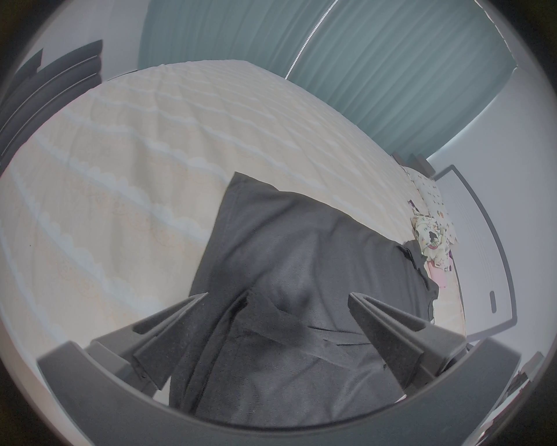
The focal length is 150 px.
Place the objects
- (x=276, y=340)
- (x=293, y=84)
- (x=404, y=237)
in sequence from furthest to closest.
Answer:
(x=293, y=84), (x=404, y=237), (x=276, y=340)

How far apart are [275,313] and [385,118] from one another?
176.1 centimetres

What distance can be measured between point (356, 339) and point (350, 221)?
17.1 centimetres

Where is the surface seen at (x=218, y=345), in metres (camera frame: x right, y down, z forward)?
(-0.044, 0.093, 0.091)

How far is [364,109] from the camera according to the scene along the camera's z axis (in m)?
1.051

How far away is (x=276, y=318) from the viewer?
0.117m

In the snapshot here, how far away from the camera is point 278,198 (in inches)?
6.93

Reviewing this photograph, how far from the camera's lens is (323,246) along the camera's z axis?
0.182m

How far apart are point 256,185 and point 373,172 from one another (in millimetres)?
501

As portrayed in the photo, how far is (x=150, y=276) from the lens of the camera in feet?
0.313

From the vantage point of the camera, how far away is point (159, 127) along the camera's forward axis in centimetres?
16.1

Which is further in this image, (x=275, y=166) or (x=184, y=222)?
(x=275, y=166)

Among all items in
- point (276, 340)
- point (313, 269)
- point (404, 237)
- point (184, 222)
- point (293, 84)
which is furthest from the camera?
point (293, 84)

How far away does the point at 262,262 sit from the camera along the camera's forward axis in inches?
5.47

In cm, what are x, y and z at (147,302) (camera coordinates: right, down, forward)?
(-10.1, 6.1, 8.6)

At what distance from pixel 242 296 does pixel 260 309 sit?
19 mm

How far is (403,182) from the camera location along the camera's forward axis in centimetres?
75.5

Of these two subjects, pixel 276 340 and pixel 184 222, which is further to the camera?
pixel 184 222

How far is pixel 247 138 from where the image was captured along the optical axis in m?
0.228

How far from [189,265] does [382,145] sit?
189.9 centimetres

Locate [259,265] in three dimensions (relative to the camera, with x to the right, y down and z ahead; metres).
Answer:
(-0.016, 0.039, 0.137)

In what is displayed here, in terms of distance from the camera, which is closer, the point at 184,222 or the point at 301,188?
the point at 184,222

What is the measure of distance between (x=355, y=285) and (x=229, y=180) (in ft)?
0.688
